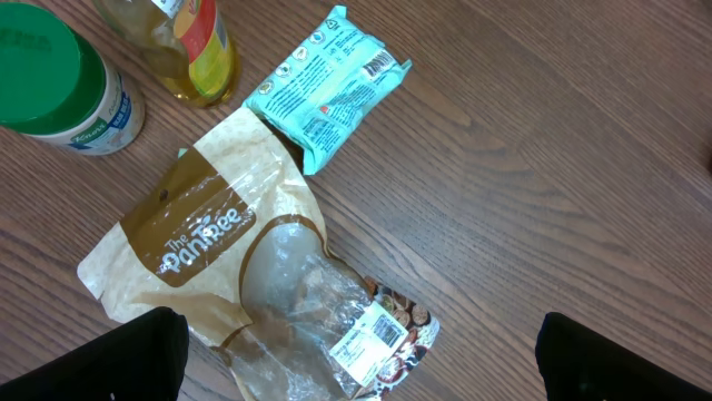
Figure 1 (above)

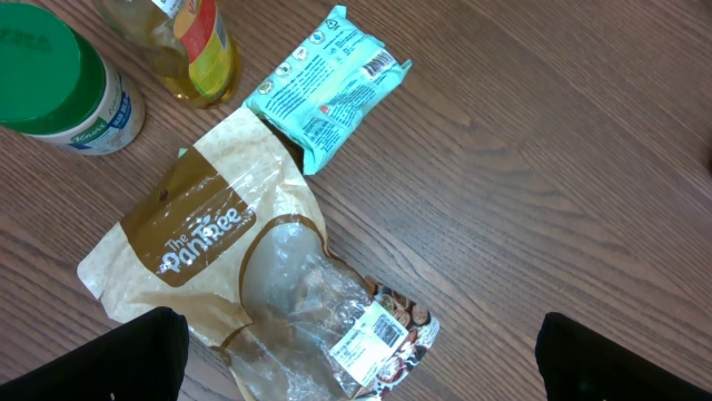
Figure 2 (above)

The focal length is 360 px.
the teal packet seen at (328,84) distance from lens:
27.4 cm.
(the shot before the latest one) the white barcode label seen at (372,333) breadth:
4.9 cm.
